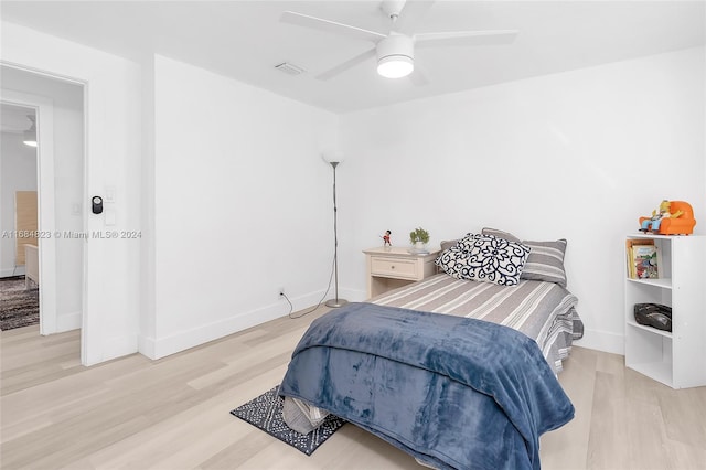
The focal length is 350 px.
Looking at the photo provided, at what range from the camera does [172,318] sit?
2.86m

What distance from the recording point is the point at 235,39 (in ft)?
8.04

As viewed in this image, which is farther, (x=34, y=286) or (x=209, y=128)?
(x=34, y=286)

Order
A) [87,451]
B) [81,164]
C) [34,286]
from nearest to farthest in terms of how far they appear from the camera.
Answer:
[87,451]
[81,164]
[34,286]

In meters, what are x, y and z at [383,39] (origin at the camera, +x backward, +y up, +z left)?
(-1.94, 1.08, -0.17)

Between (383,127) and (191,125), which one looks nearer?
(191,125)

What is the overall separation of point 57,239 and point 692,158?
5469 mm

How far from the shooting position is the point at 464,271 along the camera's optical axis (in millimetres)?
2887

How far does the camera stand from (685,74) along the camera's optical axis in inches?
101

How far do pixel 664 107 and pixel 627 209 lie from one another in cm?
78

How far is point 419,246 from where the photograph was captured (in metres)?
3.47

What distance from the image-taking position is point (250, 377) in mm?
2445

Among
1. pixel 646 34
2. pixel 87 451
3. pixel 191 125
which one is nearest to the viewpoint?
pixel 87 451

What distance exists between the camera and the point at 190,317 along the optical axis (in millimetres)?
2982

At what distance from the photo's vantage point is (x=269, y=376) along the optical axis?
2.46 meters

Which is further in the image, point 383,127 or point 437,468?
point 383,127

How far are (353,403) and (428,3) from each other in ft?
6.56

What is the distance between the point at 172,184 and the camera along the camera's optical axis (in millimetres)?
2842

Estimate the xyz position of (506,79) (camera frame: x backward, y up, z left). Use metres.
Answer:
(-3.20, 1.42, -1.41)

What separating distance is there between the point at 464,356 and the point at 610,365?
194 cm

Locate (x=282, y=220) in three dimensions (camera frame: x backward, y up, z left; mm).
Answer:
(-3816, 162, 763)

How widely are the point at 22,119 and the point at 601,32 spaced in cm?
704

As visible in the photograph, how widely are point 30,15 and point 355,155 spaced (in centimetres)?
300
